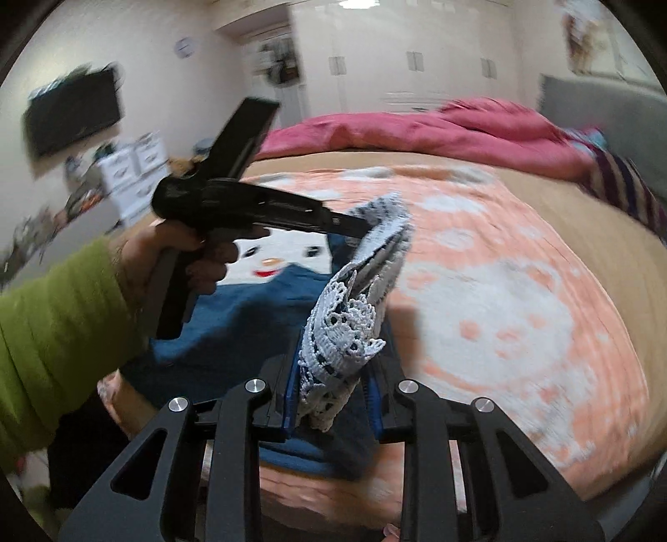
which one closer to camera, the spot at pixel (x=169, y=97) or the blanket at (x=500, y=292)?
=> the blanket at (x=500, y=292)
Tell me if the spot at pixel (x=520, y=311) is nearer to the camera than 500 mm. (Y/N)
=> Y
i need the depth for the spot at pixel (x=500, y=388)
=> around 17.1 cm
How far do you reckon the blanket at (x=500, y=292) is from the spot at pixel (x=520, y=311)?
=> around 3.8 cm
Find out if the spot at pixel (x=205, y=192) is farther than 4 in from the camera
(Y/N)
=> Y
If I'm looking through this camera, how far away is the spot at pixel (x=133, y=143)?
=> around 114.0 cm
